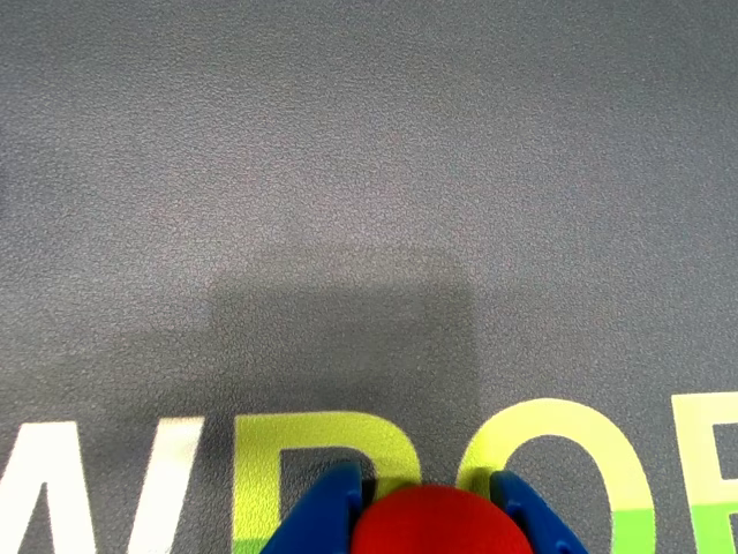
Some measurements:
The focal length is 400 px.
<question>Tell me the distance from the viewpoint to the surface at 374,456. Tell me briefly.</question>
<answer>Roughly 4.3 in.</answer>
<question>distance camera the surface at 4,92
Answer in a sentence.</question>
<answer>It's about 4.8 in away.</answer>
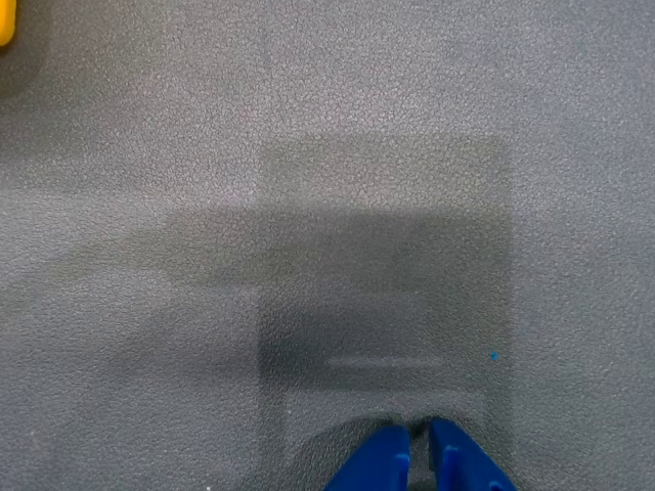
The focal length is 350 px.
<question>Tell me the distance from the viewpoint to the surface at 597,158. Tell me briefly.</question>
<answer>Roughly 4.0 in.</answer>
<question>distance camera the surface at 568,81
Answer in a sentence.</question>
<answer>It's about 4.1 in away.</answer>
